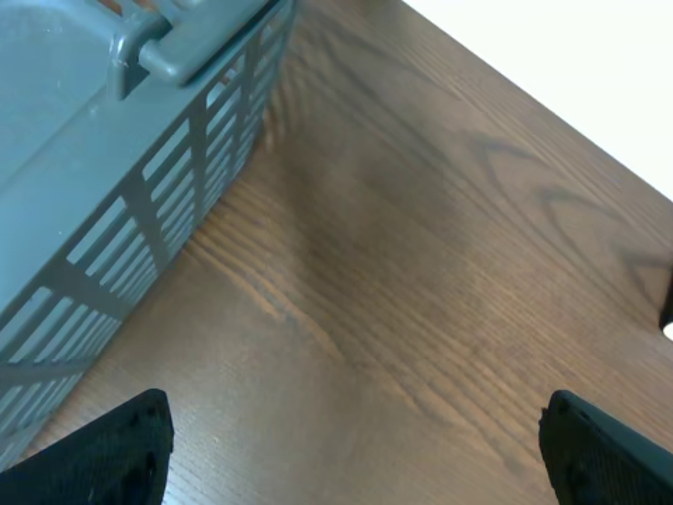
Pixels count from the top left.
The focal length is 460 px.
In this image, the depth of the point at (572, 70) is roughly four hundred forty-six millimetres.
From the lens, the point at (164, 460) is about ninety-five millimetres away.
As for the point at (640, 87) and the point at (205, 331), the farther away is the point at (640, 87).
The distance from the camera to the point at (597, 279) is four hundred forty-eight millimetres.
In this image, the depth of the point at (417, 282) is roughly four hundred three millimetres.
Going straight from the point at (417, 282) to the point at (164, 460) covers three hundred twenty-six millimetres.
